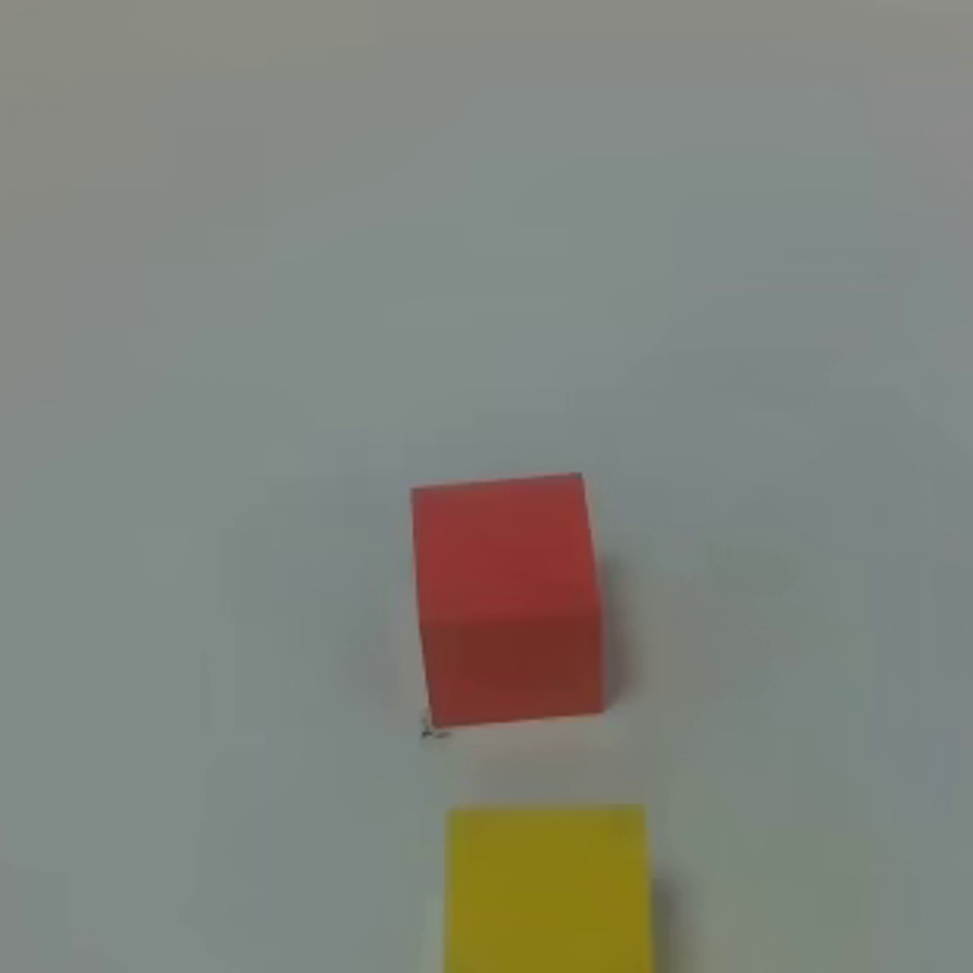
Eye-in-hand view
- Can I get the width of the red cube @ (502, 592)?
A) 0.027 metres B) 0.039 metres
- B
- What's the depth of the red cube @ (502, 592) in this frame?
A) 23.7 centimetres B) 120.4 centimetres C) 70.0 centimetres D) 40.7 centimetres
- D
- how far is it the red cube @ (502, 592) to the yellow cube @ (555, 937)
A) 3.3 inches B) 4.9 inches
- A
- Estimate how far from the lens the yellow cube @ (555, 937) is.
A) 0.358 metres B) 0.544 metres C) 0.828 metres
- A
